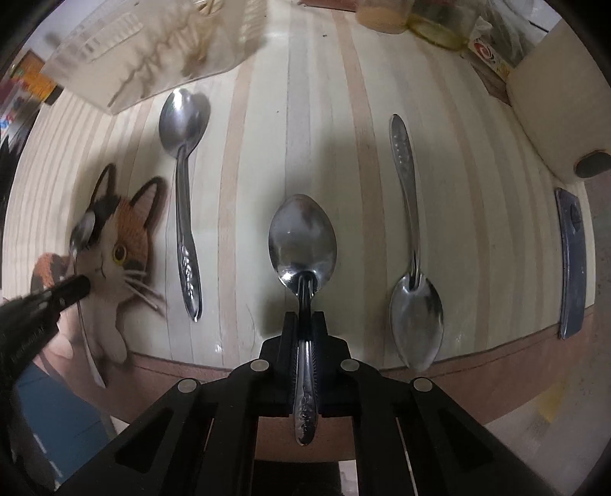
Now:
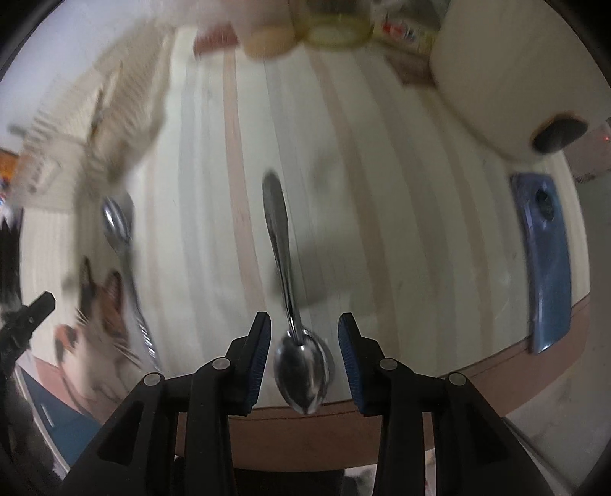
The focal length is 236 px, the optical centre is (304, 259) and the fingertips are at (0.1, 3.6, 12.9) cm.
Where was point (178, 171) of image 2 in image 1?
[288, 85]
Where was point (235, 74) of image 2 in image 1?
[349, 30]
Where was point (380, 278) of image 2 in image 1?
[481, 235]
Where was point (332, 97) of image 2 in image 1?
[440, 79]
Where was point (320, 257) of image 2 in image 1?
[439, 202]
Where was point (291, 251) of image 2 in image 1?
[417, 190]
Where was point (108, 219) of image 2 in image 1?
[177, 110]
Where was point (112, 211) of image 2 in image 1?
[188, 101]
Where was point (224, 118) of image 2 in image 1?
[344, 58]
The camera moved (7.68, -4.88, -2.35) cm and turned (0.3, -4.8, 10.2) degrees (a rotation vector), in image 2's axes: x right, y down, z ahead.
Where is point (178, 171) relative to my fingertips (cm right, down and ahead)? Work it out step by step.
In image 1: (288, 85)
Lens distortion: too large to triangulate
Estimated depth ≈ 15.9 cm
Right of the camera ≈ -10.0 cm
Down from the camera ≈ -7.1 cm
Offset = (right, down, depth) - fingertips = (-10.0, -7.1, 15.9) - (0.1, 3.6, 12.9) = (-10.1, -10.7, 3.0) cm
Would closing now pinch that exact spot? no
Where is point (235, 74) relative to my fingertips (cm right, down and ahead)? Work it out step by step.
In image 1: (349, 30)
Lens distortion: too large to triangulate
Estimated depth ≈ 15.6 cm
Right of the camera ≈ -6.2 cm
Down from the camera ≈ -16.7 cm
Offset = (right, down, depth) - fingertips = (-6.2, -16.7, 15.6) - (0.1, 3.6, 12.9) = (-6.3, -20.3, 2.7) cm
Would closing now pinch that exact spot? no
